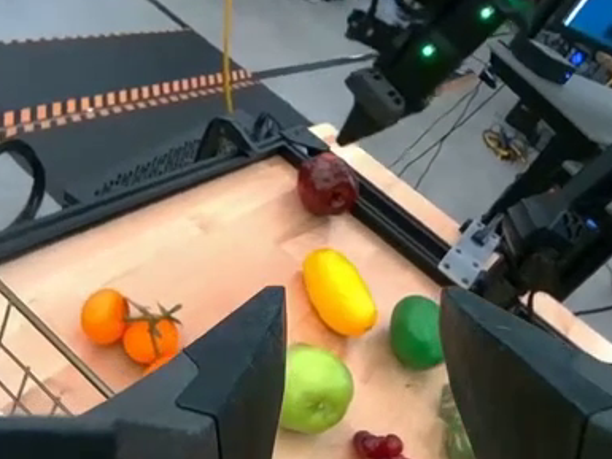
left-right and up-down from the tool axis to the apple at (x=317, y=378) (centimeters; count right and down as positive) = -0.7, 20.5
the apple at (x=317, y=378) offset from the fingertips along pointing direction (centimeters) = 25.2
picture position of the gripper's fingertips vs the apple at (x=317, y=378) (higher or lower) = higher
